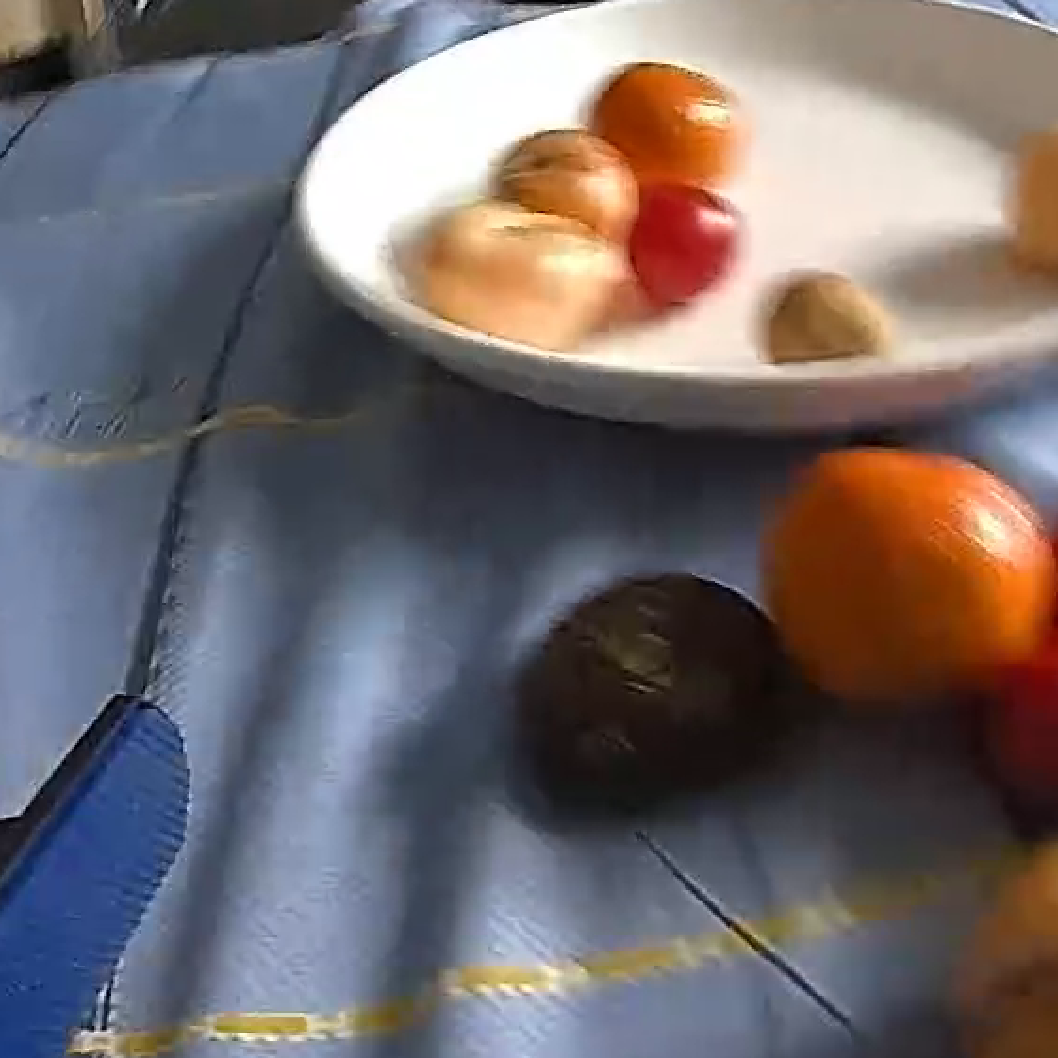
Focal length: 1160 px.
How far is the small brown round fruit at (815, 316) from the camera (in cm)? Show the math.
Real span ≈ 2.7 cm
Edge pixels: (764, 320), (885, 312)
Span in pixels = √((885 − 764)² + (320 − 312)²) = 121 px
Depth = focal length × real span ÷ span in pixels = 1160 × 2.7 ÷ 121 = 25.9 cm
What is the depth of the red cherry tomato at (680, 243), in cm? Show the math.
Real span ≈ 3.2 cm
Edge pixels: (659, 307), (699, 187)
Span in pixels = √((699 − 659)² + (307 − 187)²) = 126 px
Depth = focal length × real span ÷ span in pixels = 1160 × 3.2 ÷ 126 = 29.5 cm
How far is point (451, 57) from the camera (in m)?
0.388
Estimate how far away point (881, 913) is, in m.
0.166
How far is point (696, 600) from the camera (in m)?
0.196
